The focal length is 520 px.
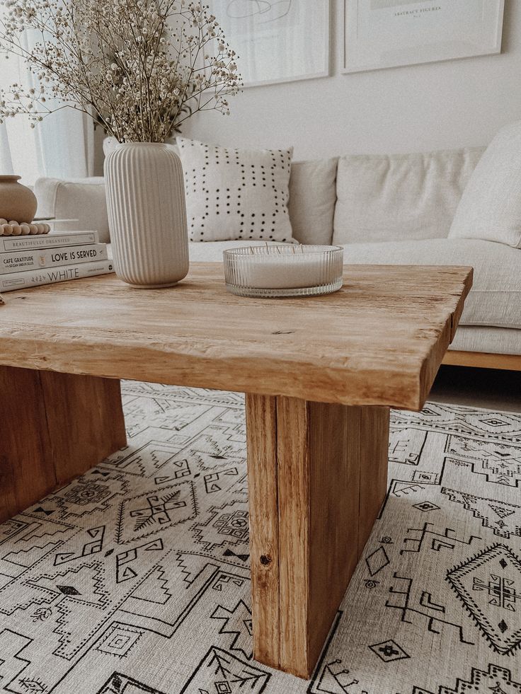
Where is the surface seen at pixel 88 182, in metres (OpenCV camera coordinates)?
(-0.74, -0.71, 2.23)

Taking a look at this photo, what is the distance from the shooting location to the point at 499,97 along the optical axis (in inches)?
90.0

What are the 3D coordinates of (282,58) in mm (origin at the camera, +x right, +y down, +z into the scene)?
(111, -1442, 2584)

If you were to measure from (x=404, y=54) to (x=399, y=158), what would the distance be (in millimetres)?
539

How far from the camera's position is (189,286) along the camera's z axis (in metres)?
0.96

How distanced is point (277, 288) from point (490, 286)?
37.7 inches

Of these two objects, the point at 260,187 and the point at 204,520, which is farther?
the point at 260,187

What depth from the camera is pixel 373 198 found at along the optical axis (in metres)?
2.24

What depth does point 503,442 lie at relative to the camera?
130 cm

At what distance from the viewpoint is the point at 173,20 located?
275cm

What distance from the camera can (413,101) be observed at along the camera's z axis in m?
2.43

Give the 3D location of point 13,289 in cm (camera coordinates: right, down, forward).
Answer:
(-46, -11, 96)

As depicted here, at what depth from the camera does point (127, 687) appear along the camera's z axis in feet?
2.10

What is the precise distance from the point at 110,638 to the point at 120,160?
74 centimetres

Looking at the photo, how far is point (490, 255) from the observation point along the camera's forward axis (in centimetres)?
151

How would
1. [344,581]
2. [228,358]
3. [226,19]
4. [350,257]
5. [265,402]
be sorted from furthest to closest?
[226,19], [350,257], [344,581], [265,402], [228,358]

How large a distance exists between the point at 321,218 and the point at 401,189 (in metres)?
0.36

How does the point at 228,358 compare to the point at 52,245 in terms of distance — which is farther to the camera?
the point at 52,245

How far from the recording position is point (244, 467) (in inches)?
47.9

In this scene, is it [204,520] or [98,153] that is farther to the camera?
[98,153]

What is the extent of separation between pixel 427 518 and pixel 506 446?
43 centimetres

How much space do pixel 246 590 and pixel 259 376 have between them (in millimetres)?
463

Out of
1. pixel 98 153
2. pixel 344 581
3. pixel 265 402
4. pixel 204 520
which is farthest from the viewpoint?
pixel 98 153
